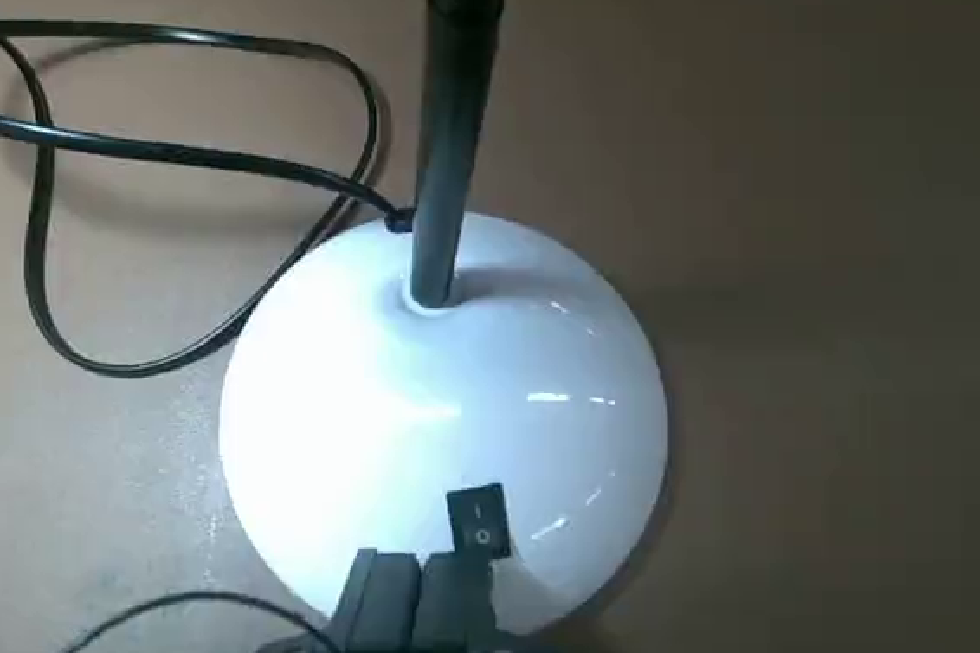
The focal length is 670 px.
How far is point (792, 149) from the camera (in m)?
0.259
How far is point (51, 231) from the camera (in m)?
0.224
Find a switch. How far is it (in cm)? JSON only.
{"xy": [478, 518], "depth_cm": 17.7}
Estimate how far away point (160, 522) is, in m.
0.201
